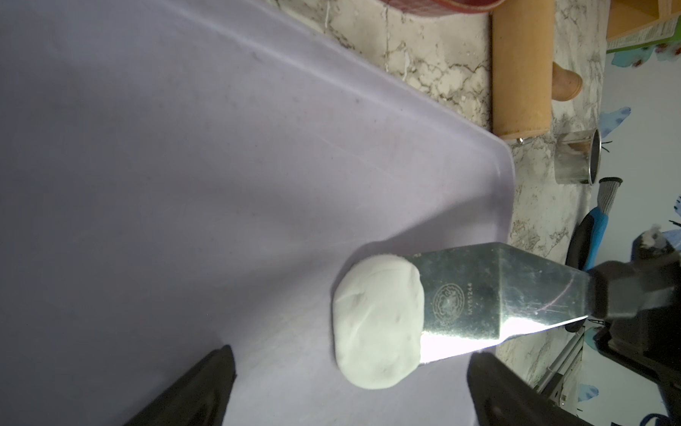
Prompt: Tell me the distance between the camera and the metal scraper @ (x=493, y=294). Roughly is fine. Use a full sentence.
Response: The photo places the metal scraper @ (x=493, y=294) at a depth of 14 cm.

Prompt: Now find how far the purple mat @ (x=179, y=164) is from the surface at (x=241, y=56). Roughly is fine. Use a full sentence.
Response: The distance from the surface at (x=241, y=56) to the purple mat @ (x=179, y=164) is 4 cm.

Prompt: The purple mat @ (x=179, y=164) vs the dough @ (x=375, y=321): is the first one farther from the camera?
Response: No

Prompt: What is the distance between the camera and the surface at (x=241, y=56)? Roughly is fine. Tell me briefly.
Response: The depth of the surface at (x=241, y=56) is 10 cm.

